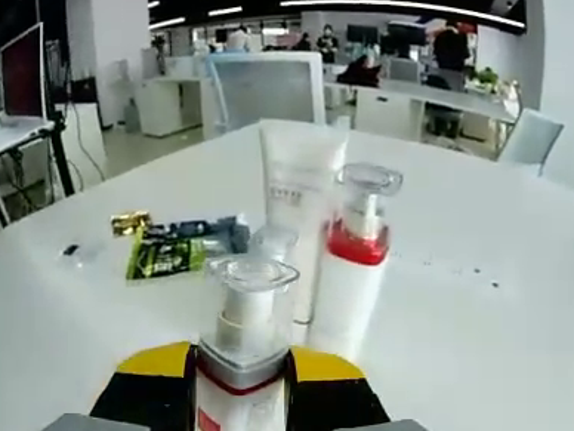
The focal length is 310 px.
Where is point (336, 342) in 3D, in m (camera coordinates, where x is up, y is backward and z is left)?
(-0.093, -0.216, -0.039)

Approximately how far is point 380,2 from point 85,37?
17.075 feet

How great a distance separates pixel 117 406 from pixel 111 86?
478.1cm

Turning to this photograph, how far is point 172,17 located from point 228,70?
16.869 ft

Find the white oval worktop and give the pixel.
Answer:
(514, 335)

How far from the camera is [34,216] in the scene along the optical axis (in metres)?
0.431

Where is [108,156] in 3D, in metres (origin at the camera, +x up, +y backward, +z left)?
(0.644, -2.957, 1.919)

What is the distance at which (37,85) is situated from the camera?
479 millimetres

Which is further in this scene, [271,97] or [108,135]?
[108,135]

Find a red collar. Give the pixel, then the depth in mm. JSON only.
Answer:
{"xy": [358, 245], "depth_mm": 180}

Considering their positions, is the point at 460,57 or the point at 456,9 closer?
the point at 460,57

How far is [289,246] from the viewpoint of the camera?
0.649ft

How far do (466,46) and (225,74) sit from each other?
11.429 ft

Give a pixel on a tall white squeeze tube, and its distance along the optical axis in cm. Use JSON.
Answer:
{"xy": [299, 203], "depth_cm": 19.9}

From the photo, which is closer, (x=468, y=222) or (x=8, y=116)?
(x=468, y=222)

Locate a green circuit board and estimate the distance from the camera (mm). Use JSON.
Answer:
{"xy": [173, 251], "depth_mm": 371}

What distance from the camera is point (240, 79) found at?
1063 mm

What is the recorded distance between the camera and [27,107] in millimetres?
527

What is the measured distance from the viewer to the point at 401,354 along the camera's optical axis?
0.251m

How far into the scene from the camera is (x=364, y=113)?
6.790 ft

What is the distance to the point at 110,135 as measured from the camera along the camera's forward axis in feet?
12.255
